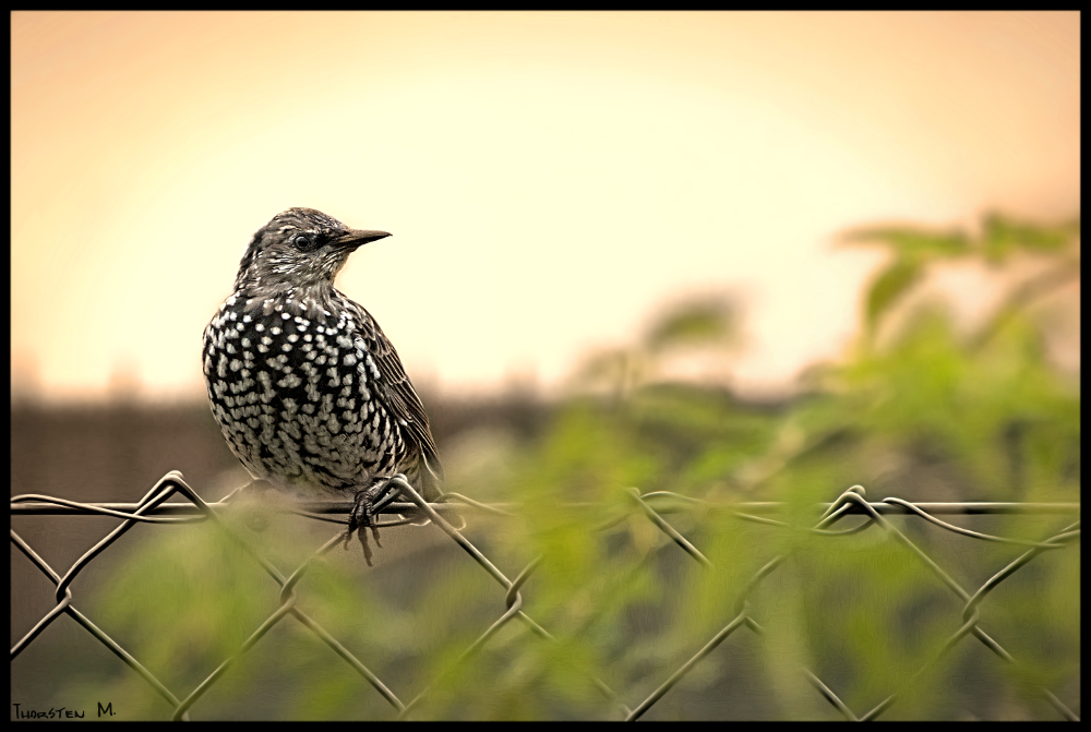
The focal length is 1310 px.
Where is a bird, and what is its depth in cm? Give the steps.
Pixel: (314, 374)
Opposite edges: (259, 230), (380, 544)
Span in pixels = sqrt((380 - 259)^2 + (544 - 230)^2) = 337 px
Physical span ≈ 14.0 cm
Depth = focal length * physical span / span in pixels = 1310 * 14.0 / 337 = 54.4 cm
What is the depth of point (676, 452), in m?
0.257
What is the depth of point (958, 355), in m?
0.257
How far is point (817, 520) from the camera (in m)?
0.259
